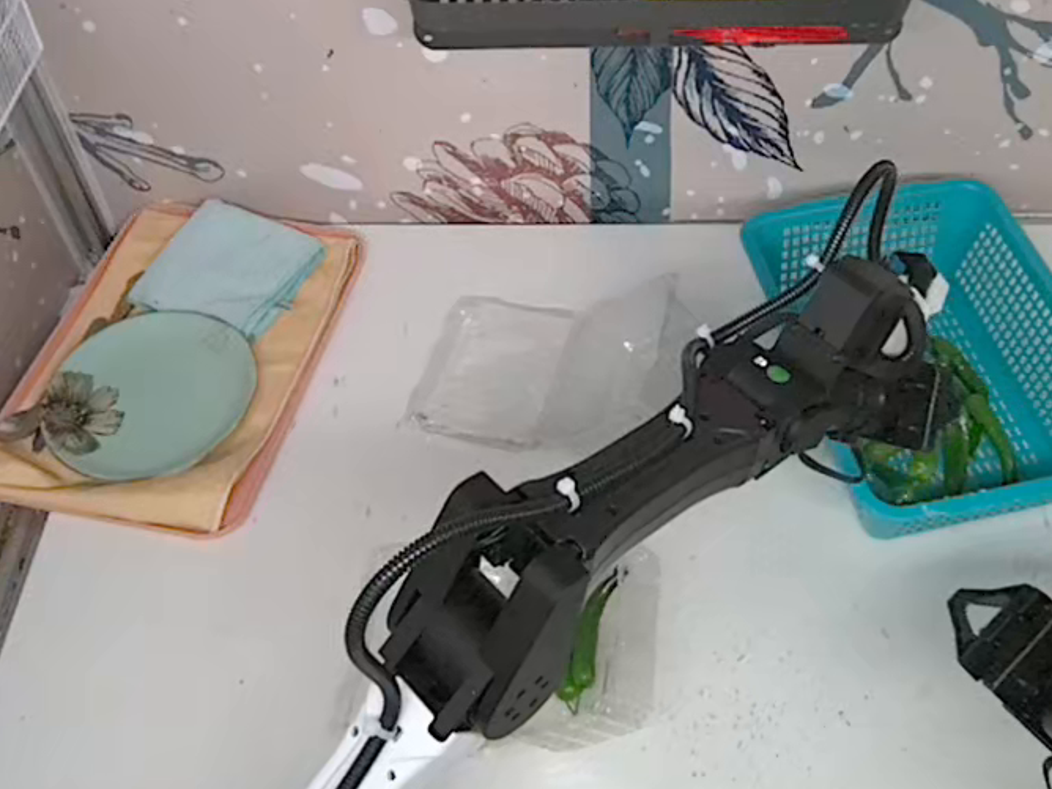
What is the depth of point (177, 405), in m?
1.070
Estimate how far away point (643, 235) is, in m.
1.255
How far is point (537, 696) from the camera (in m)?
0.647
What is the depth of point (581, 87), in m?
1.145
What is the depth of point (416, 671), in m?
0.657
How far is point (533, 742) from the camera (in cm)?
86.3
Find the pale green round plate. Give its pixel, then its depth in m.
(183, 385), 1.086 m
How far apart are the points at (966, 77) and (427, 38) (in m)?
0.552
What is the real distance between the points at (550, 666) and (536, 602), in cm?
5.4
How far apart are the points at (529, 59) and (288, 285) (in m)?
0.333
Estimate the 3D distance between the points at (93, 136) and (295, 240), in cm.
22.8
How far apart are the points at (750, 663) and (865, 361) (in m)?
0.285
